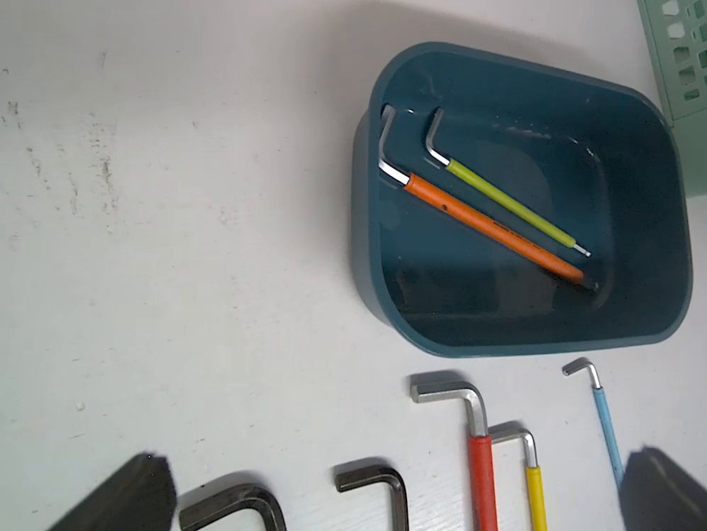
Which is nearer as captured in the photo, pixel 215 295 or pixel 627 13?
pixel 215 295

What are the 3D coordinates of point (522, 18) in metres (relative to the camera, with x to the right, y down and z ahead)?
(0.141, -0.192, 0.366)

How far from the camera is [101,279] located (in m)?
0.260

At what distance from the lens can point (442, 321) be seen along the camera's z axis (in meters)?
0.317

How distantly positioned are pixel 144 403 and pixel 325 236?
125mm

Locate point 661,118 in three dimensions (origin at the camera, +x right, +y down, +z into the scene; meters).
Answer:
(0.222, -0.099, 0.314)

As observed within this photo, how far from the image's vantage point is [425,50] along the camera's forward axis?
253 millimetres

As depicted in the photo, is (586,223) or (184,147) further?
(586,223)

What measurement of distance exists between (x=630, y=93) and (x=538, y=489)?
26.4 centimetres

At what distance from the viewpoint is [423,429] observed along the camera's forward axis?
31.4 cm

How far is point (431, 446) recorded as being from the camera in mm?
315

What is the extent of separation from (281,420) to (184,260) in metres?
0.099

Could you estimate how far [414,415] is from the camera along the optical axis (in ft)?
1.026

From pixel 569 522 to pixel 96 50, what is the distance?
41.3 cm

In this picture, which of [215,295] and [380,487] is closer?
[215,295]

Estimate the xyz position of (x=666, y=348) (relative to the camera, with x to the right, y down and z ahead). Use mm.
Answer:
(267, 65, 392)

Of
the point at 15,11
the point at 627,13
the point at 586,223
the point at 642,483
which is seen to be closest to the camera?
the point at 642,483

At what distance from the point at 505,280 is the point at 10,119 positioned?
305 millimetres

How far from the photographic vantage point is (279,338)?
28.7 centimetres

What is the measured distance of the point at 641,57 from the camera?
413 mm

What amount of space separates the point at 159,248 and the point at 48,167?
6.5cm

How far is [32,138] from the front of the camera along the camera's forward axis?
252mm

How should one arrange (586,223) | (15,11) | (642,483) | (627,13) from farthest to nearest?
(627,13) → (586,223) → (15,11) → (642,483)
